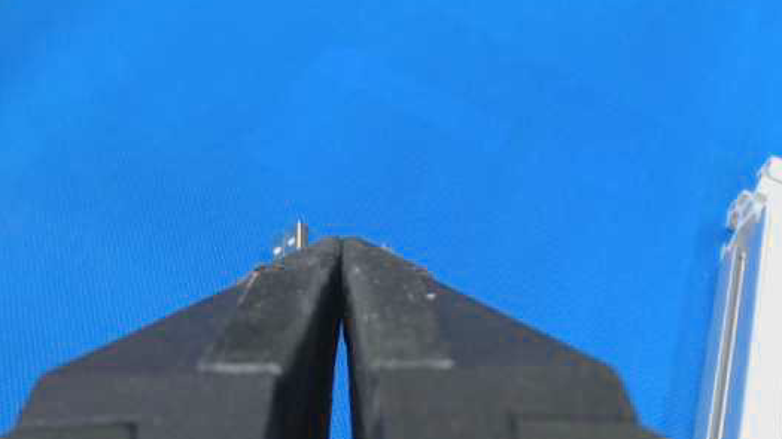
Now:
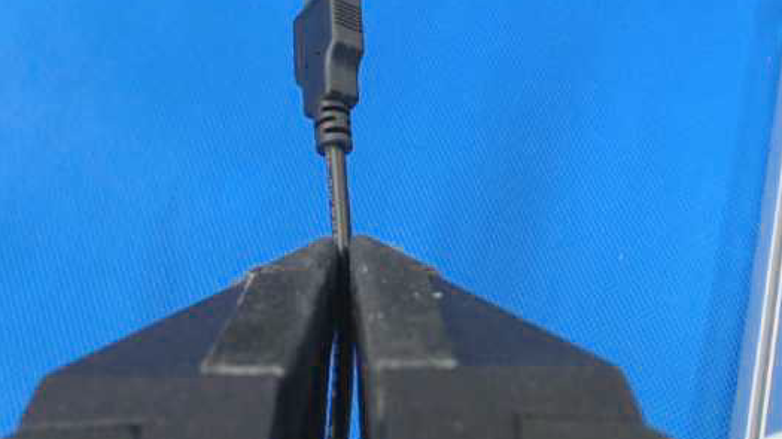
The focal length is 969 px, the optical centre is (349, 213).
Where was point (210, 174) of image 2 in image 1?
hidden
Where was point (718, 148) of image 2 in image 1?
[660, 345]
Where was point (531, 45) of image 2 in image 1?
[497, 235]
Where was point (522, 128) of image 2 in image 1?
[485, 305]
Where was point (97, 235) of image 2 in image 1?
[82, 348]
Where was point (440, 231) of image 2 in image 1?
hidden
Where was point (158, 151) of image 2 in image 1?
[150, 280]
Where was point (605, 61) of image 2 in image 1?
[562, 258]
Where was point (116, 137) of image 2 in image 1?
[112, 263]
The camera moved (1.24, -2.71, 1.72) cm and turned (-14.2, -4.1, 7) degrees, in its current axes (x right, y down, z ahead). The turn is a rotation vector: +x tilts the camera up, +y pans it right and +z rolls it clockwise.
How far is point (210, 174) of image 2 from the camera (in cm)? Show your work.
In image 1: hidden, so can't triangulate
Depth by eye ~ 25.6 cm
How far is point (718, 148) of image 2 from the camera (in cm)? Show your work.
In image 1: (660, 345)
Lens distortion: small
Corrected for the turn = (660, 345) rotated by (14.2, 4.1, -7) degrees = (739, 60)
Parallax in y = 60 - 148 = -88 px
Pixels from centre = 60 - 213 = -153 px
Depth = (focal length * move down - pixels from centre * move ahead) / parallax = (969 * (-2.71) - (-153) * 1.72) / (-88) = (-2625.99 - (-263.16)) / (-88) = -2362.83 / (-88) = 26.9 cm
